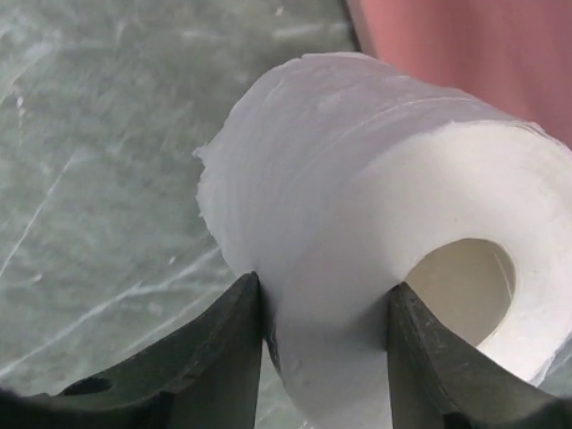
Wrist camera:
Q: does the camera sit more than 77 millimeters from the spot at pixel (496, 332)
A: Yes
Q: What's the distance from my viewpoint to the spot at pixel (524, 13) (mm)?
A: 272
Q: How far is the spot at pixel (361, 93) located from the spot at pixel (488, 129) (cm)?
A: 3.6
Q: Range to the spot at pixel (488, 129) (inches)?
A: 4.8
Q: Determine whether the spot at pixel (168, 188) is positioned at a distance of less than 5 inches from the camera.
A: No
